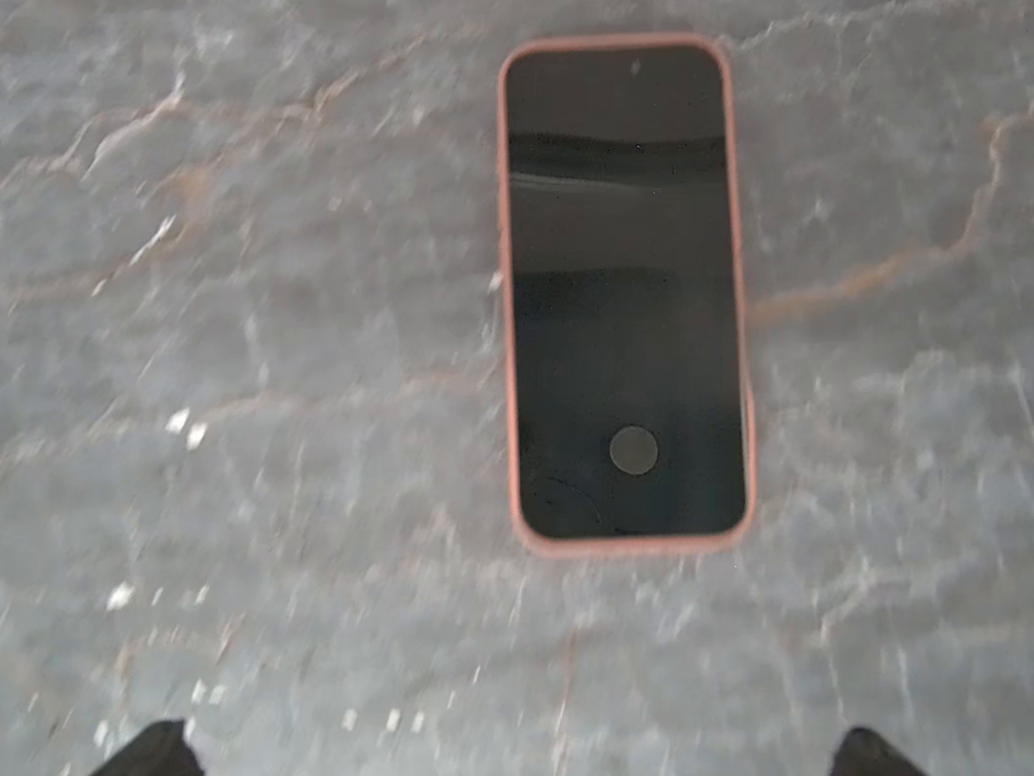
I need the width of the cased phone.
Options: 13 millimetres | 42 millimetres | 23 millimetres | 76 millimetres
Answer: 76 millimetres
How long is the cased phone please?
Options: 252 millimetres | 159 millimetres | 398 millimetres | 629 millimetres
Answer: 159 millimetres
